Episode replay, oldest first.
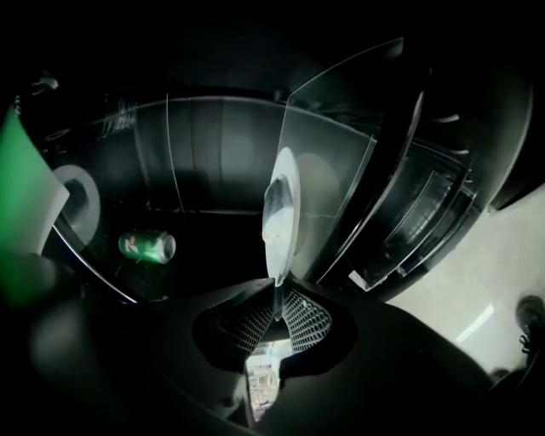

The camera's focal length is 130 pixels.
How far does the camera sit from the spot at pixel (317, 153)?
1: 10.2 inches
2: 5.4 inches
1: 10.2 inches
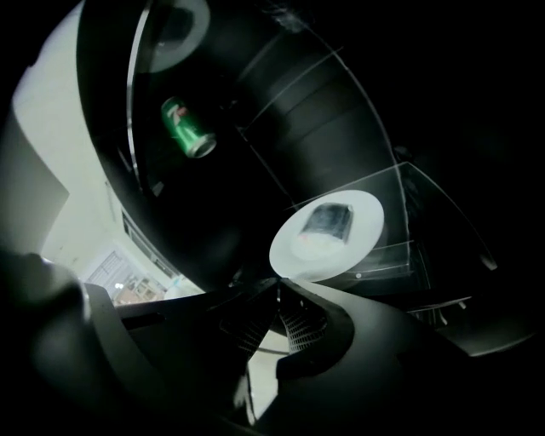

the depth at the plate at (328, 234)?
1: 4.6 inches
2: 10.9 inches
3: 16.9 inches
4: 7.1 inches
1: 4.6 inches
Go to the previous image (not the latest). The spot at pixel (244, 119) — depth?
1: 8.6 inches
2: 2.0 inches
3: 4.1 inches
1: 8.6 inches
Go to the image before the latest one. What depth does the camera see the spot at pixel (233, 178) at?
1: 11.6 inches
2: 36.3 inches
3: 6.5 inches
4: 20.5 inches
1: 11.6 inches
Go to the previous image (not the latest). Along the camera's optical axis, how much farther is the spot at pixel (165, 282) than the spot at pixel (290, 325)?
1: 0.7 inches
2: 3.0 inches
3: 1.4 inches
2: 3.0 inches
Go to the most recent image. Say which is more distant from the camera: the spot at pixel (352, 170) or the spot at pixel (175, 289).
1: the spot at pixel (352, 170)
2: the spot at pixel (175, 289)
2: the spot at pixel (175, 289)
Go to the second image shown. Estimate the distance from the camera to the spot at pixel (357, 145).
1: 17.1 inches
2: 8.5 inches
2: 8.5 inches
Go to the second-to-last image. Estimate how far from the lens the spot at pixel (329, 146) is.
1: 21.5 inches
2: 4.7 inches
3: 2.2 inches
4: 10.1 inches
4: 10.1 inches
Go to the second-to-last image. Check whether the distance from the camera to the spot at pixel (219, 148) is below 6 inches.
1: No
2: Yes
1: No
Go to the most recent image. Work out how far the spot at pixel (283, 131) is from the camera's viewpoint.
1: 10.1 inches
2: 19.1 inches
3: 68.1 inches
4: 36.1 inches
1: 10.1 inches
